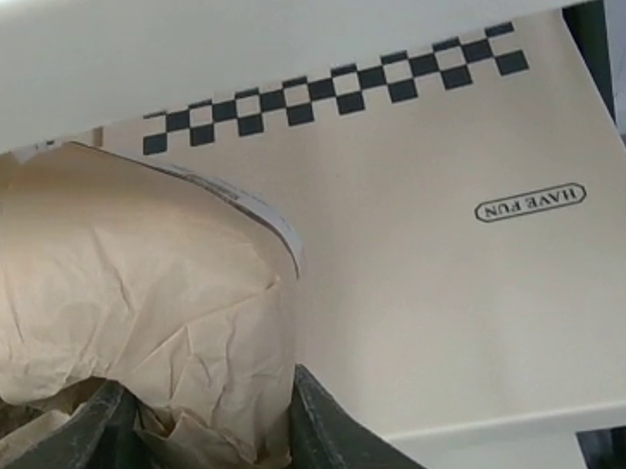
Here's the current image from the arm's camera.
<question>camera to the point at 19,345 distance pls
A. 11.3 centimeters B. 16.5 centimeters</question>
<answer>A.</answer>
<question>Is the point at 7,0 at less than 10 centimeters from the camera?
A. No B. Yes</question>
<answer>B.</answer>
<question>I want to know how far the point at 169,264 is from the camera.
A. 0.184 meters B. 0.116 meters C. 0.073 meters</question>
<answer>B.</answer>
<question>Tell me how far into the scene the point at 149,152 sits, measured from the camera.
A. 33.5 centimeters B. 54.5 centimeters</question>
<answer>A.</answer>
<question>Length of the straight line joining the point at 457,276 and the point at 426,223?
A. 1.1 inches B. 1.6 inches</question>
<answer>A.</answer>
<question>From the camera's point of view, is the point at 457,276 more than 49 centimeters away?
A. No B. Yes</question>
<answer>A.</answer>
